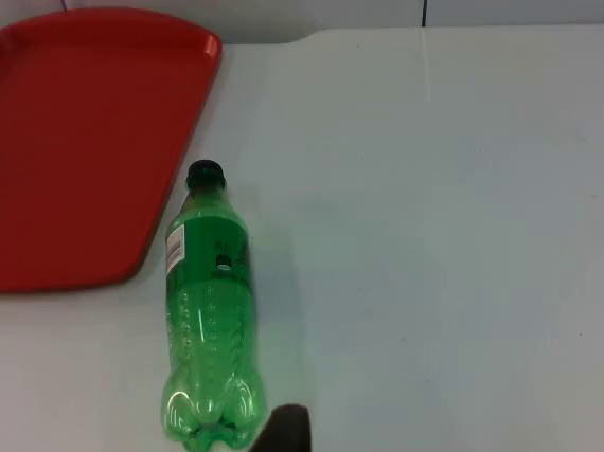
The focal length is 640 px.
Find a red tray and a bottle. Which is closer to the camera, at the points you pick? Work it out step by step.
Red tray: at (104, 87), depth ≈ 65.5 cm
Bottle: at (213, 396), depth ≈ 38.2 cm
Depths: 38.2 < 65.5
Closer to the camera: bottle
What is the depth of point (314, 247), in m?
0.514
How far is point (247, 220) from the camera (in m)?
0.535
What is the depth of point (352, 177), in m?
0.566
